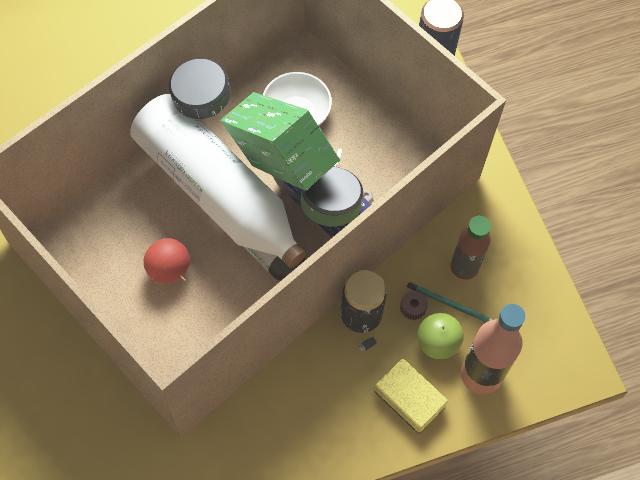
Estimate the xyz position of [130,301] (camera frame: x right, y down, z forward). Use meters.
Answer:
(-0.274, 0.089, 1.482)

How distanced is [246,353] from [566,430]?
1024 millimetres

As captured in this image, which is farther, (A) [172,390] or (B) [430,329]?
(B) [430,329]

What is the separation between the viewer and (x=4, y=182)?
4.554ft

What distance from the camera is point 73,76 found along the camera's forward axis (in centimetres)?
165.0

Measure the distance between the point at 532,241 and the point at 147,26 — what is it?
719 mm

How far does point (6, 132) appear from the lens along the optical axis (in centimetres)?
160.2

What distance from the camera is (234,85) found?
1645mm

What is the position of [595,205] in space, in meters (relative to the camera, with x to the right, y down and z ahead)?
(0.635, -0.079, 2.358)

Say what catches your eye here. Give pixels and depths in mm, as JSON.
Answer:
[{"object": "can", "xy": [333, 198], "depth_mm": 1392}, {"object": "box", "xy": [281, 140], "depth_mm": 1317}]

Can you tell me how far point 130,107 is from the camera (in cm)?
148.4

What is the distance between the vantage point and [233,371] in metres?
1.359

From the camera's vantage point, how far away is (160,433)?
1.404m

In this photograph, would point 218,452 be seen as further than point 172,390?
Yes

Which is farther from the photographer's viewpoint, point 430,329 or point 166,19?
point 166,19

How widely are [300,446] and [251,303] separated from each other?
8.69 inches

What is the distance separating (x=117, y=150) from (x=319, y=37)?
38.7 cm

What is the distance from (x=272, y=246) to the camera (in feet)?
4.596
